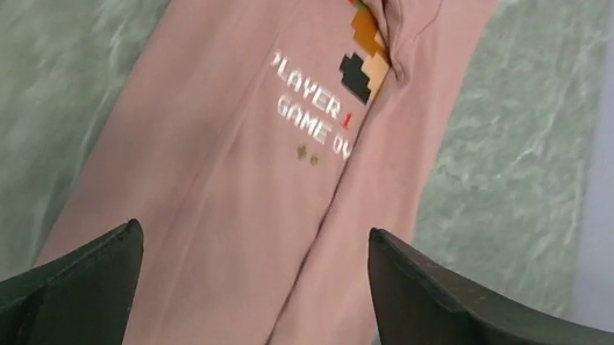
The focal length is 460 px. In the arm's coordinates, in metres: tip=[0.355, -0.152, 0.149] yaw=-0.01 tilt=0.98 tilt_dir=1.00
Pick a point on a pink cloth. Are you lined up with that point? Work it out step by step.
Pink cloth: at (256, 172)
Going straight down, the gripper lands at: (114, 193)
Offset right in the image ≈ 0.096 m
Offset up in the image ≈ 0.007 m
Image right, in the arm's axes = (cos(yaw), sin(yaw)) = (cos(-0.01), sin(-0.01)) = (1.000, -0.010)
Image up, in the arm's axes = (-sin(yaw), cos(yaw)) = (0.010, 1.000)
Move = offset right × image right + offset up × image up = 0.096 × (1.000, -0.010) + 0.007 × (0.010, 1.000) = (0.096, 0.006) m
New position = tip + move = (0.355, -0.152) + (0.096, 0.006) = (0.451, -0.146) m
Distance to move = √(0.096² + 0.006²) = 0.096 m
Lined up (within 0.02 m)? 0.096 ≥ 0.02, so no
